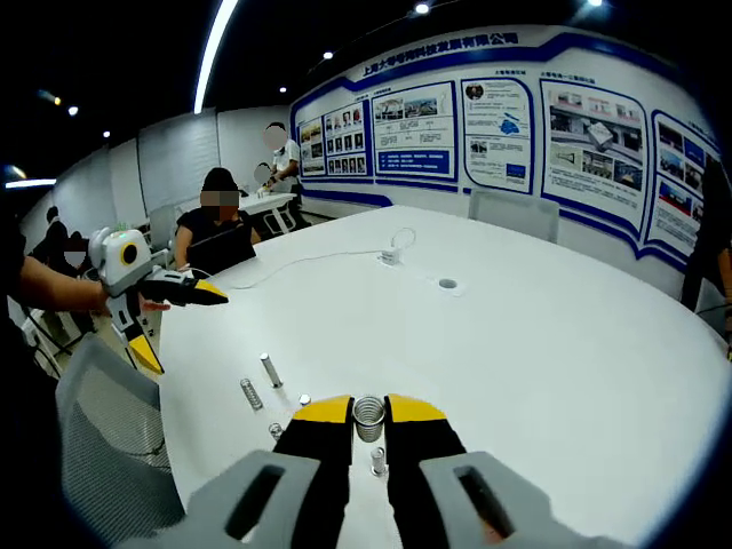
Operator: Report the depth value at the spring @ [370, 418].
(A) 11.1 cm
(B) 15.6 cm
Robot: A
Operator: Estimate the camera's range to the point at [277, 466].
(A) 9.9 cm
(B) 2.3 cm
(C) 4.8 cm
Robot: C
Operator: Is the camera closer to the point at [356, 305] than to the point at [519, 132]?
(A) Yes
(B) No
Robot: A
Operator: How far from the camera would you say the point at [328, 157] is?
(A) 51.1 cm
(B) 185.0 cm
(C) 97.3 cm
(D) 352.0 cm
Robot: D
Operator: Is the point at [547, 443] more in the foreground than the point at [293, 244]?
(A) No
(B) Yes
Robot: B
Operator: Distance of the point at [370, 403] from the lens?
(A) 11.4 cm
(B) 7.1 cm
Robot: A
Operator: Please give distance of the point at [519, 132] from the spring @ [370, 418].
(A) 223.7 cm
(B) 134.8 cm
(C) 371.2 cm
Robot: A
